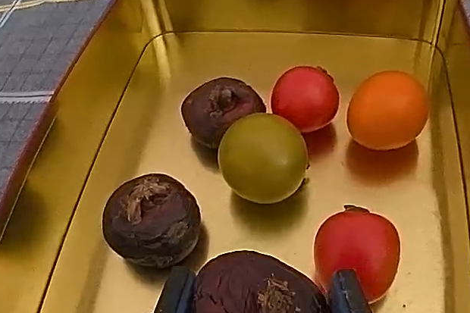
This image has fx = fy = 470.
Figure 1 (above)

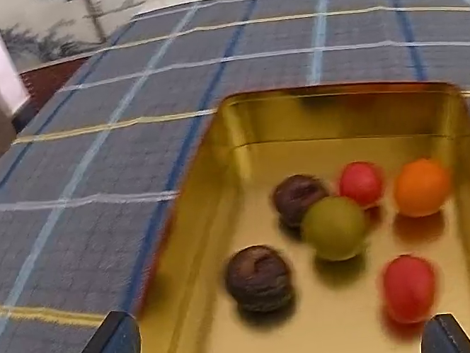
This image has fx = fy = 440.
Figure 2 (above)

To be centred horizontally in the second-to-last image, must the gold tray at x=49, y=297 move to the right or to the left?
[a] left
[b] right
b
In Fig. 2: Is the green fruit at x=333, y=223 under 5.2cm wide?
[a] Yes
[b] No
a
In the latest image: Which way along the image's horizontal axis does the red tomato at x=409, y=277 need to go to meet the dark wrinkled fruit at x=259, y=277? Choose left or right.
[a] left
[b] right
a
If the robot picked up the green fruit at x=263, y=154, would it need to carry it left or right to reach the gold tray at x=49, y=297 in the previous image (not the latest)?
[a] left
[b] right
a
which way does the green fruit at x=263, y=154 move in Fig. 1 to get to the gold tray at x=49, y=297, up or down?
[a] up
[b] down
b
